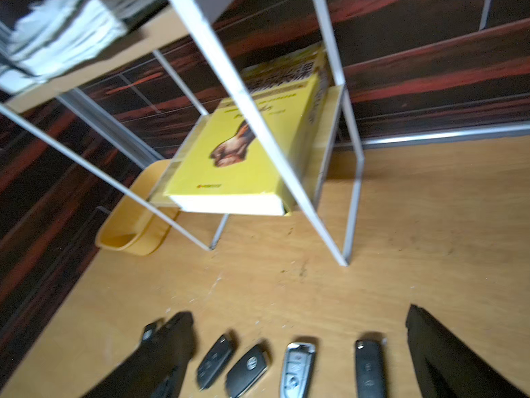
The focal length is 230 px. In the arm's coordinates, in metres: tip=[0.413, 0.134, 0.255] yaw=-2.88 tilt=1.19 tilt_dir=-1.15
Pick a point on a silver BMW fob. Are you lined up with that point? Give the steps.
Silver BMW fob: pixel (300, 351)
Where the gripper would land if lowered vertically: (369, 371)
Error right in the image ~ -0.085 m
Error up in the image ~ 0.021 m
Image right, in the arm's axes = (cos(yaw), sin(yaw)) = (cos(-2.88), sin(-2.88)) = (-0.966, -0.259)
Image up, in the arm's axes = (-sin(yaw), cos(yaw)) = (0.259, -0.966)
Move = error right * image right + error up * image up = -0.085 * (-0.966, -0.259) + 0.021 * (0.259, -0.966) = (0.088, 0.002) m
New position = tip + move = (0.413, 0.134) + (0.088, 0.002) = (0.501, 0.136) m
Distance to move = sqrt(0.088**2 + 0.002**2) = 0.088 m
Lined up (within 0.02 m)? 0.088 >= 0.02, so no
